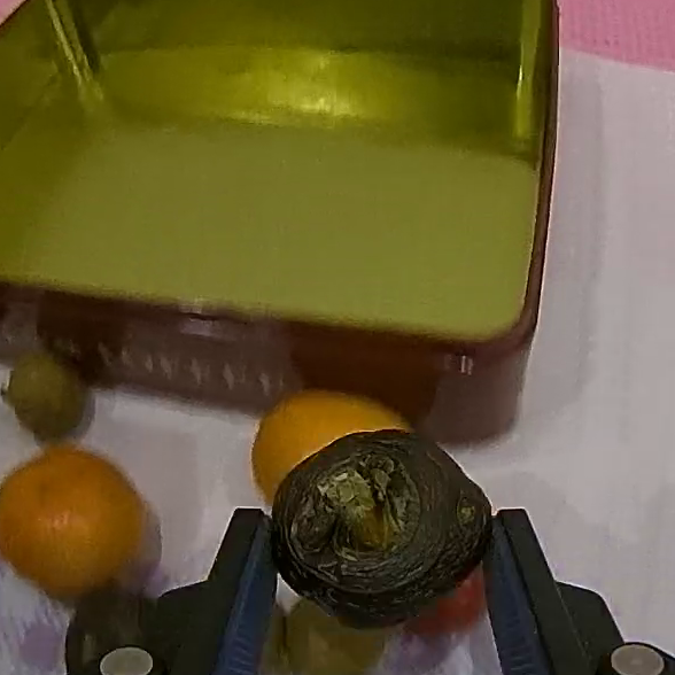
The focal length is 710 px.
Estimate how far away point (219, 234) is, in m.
0.243
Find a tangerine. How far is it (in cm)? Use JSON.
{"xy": [68, 518], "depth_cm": 15.6}
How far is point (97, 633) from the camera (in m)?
0.147
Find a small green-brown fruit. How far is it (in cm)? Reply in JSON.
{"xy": [47, 394], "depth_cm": 19.2}
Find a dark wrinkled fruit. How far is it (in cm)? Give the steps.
Position in the image: (380, 529)
Opposite edges: (299, 595), (453, 458)
Span in pixels = sqrt((453 - 299)^2 + (595 - 458)^2) = 206 px
Actual span: about 3.3 cm
Distance = focal length * actual span / span in pixels = 710 * 3.3 / 206 = 11.4 cm
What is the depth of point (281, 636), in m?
0.156
